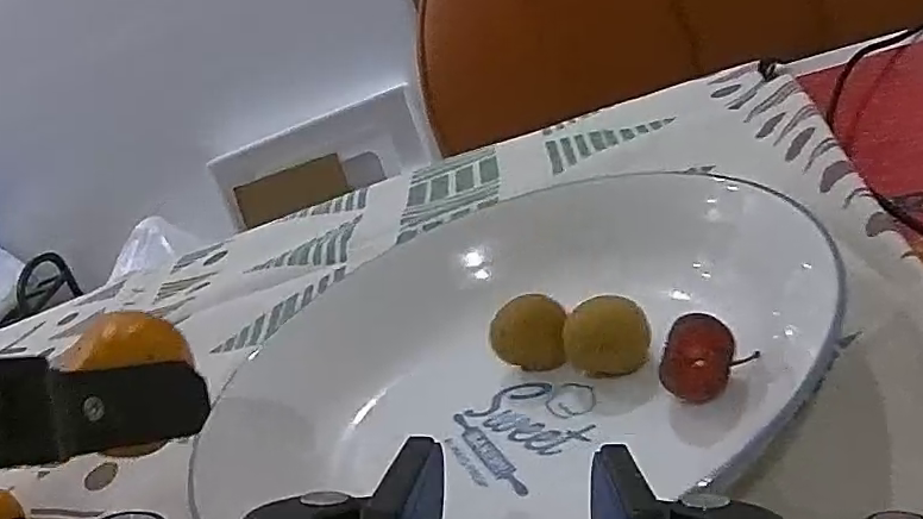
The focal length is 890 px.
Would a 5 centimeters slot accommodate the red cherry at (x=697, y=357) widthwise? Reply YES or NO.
YES

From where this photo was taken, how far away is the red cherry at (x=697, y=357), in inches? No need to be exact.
Roughly 10 inches

